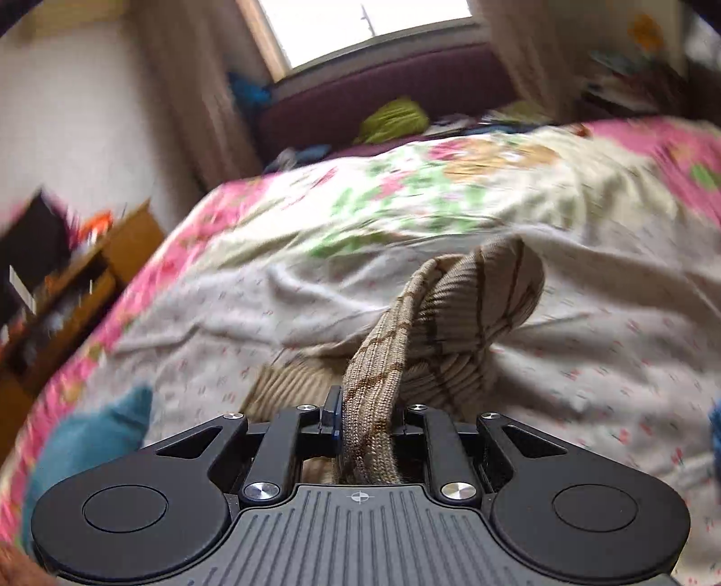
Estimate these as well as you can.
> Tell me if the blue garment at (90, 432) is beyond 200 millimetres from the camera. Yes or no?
yes
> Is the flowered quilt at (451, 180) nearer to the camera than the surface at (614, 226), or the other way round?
the surface at (614, 226)
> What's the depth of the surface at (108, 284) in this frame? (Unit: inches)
43.7 inches
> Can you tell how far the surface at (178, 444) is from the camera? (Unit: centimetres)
7.0 centimetres
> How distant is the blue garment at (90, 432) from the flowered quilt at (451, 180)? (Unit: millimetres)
778 millimetres
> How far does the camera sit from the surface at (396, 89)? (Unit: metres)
1.625 metres
